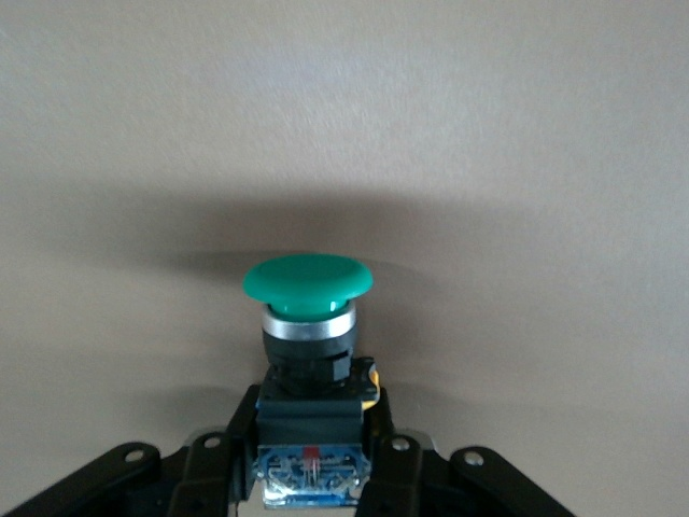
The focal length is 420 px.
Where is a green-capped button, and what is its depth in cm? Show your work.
Location: (305, 288)
Opposite edges: (243, 287), (370, 287)
Size in pixels = 370 - 243 = 127 px
True size ≈ 3.7 cm
Depth = focal length × true size / size in pixels = 420 × 3.7 / 127 = 12.2 cm
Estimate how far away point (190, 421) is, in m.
0.159
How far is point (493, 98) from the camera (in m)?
0.136
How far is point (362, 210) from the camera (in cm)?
14.4
